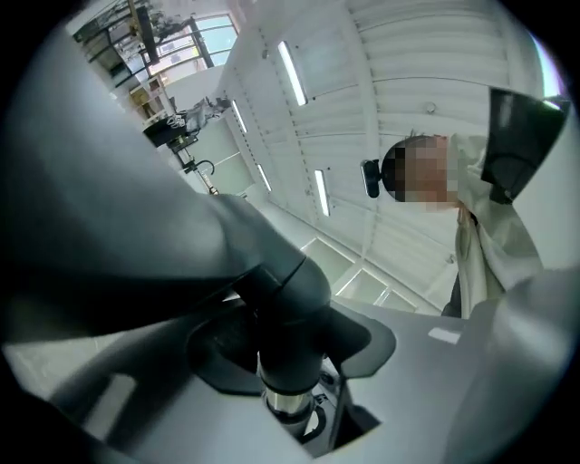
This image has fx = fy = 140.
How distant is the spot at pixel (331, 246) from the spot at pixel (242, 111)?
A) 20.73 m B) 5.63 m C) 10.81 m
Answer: B
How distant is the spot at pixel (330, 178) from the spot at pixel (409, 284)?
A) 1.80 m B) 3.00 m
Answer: B
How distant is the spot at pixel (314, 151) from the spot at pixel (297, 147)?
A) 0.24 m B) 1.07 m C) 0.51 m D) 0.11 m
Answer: C
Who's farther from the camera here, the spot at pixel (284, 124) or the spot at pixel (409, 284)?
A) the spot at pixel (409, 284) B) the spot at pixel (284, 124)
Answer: B
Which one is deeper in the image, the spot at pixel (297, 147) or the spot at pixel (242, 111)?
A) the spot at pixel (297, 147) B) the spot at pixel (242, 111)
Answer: B
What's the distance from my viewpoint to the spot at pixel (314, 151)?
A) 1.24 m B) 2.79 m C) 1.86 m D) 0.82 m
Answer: B
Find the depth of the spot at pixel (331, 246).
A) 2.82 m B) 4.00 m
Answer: B
